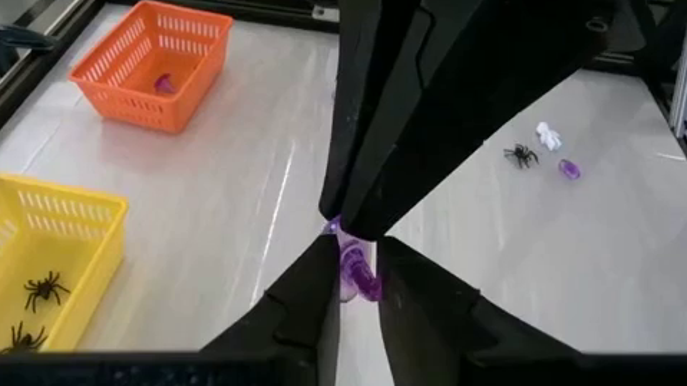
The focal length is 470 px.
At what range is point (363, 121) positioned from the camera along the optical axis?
0.11m

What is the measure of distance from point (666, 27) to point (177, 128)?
0.59 meters

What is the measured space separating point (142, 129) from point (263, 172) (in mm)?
135

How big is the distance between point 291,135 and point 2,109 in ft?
0.96

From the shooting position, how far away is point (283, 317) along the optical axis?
0.07m

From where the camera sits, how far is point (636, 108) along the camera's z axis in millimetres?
576

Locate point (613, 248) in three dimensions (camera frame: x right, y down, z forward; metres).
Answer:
(0.243, 0.050, 0.434)

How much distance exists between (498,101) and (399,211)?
0.03 metres

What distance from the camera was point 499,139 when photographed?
1.673 feet

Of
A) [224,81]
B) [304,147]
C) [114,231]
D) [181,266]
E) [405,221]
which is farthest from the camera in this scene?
[224,81]

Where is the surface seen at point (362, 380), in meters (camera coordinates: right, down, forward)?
(0.013, 0.131, 0.331)

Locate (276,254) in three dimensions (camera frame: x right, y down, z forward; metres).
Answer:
(-0.056, 0.051, 0.386)

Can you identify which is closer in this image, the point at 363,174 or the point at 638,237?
the point at 363,174

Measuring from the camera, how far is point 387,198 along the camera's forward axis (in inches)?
4.17

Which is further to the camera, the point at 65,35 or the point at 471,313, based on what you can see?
the point at 65,35

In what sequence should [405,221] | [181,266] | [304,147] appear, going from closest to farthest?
[181,266] → [405,221] → [304,147]

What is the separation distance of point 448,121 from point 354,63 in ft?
0.09

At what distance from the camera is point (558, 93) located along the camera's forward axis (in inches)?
22.71

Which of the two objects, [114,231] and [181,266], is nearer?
[114,231]

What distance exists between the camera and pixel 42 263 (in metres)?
0.35

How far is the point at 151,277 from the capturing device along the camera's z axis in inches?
14.14

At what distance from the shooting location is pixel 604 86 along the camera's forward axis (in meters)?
0.60

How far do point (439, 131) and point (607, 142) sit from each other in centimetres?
50.8
